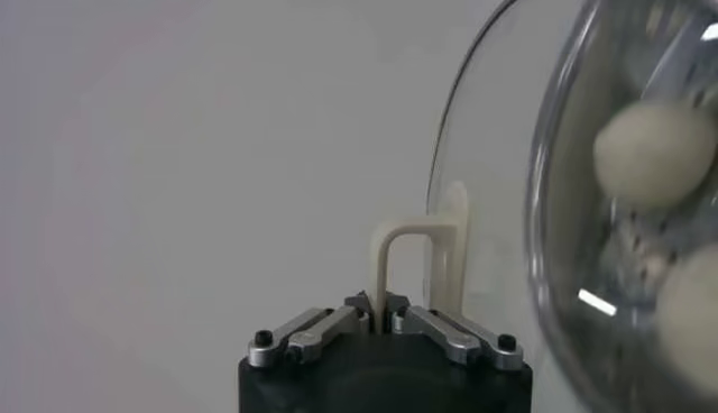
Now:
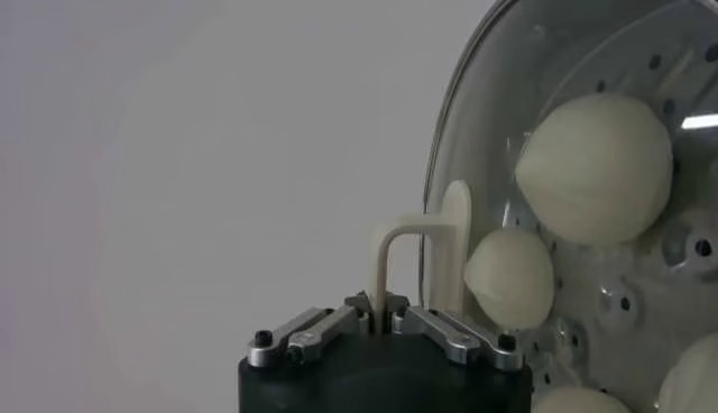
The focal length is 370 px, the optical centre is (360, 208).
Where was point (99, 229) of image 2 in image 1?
[186, 93]
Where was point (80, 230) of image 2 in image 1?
[168, 91]
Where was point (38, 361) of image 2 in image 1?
[123, 213]
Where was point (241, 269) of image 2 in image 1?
[317, 155]
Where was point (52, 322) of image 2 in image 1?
[137, 178]
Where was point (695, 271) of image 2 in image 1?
out of view
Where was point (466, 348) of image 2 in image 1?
on the gripper
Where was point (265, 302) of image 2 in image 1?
[335, 192]
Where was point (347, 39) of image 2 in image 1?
out of view
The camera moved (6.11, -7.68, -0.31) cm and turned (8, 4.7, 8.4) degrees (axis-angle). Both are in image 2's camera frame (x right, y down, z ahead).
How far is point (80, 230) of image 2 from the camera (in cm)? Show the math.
In image 1: (168, 91)
Lens distortion: small
With the camera's turn undone = (168, 91) rotated by (-8, -4.7, -8.4) degrees = (122, 173)
Disparity in y = 173 − 230 = -57 px
Pixels from centre = 173 − 208 = -35 px
Depth = (focal length × move down − pixels from centre × move ahead) ÷ disparity = (370 × (-7.68) − (-35) × (-0.31)) ÷ (-57) = (-2841.6 − 10.85) ÷ (-57) = -2852.45 ÷ (-57) = 50.0 cm
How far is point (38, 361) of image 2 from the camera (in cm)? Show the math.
In image 1: (123, 213)
Lens distortion: small
With the camera's turn undone = (123, 213) rotated by (-8, -4.7, -8.4) degrees = (80, 307)
Disparity in y = 307 − 361 = -54 px
Pixels from centre = 307 − 208 = 99 px
Depth = (focal length × move down − pixels from centre × move ahead) ÷ disparity = (370 × (-7.68) − 99 × (-0.31)) ÷ (-54) = (-2841.6 − (-30.69)) ÷ (-54) = -2810.91 ÷ (-54) = 52.1 cm
